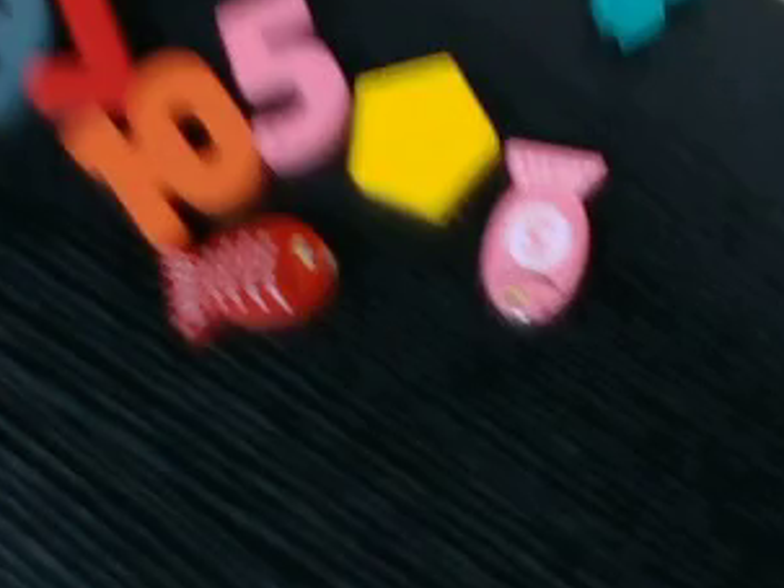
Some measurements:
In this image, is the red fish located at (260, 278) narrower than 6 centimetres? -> yep
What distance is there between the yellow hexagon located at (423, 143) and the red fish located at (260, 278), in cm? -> Approximately 5.0 centimetres.
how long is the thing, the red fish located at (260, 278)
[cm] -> I'd say 4.2 centimetres.
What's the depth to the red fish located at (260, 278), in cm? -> The camera is 37.2 centimetres from the red fish located at (260, 278).
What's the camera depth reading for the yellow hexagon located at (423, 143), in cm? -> About 37.0 centimetres.
